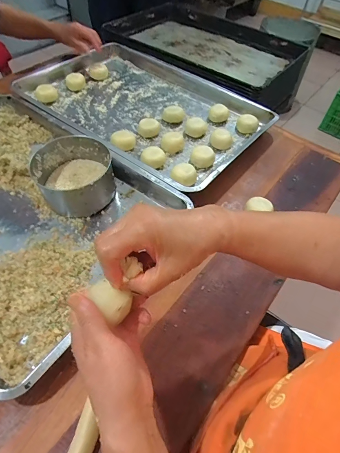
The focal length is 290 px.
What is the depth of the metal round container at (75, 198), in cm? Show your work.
Edges: (30, 175), (113, 175)
True span ~ 15.7 cm
Span in the image = 113 - 30 = 83 px
Depth = focal length * true span / span in the image = 290 * 15.7 / 83 = 54.9 cm
